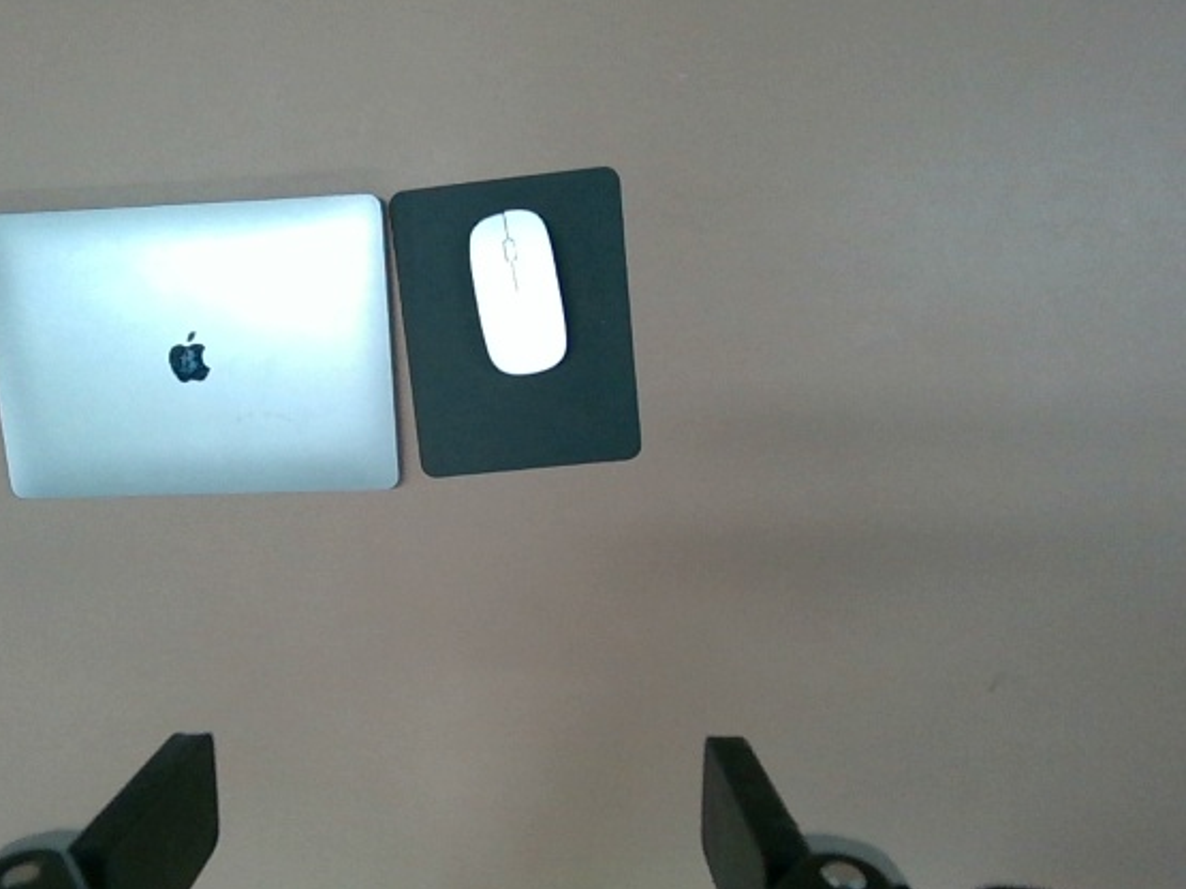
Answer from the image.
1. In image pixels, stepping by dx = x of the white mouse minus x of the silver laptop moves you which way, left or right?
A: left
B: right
B
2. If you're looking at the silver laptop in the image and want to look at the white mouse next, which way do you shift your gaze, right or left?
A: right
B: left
A
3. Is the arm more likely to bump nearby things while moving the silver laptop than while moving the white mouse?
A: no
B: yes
B
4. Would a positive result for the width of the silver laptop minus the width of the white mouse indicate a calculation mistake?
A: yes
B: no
B
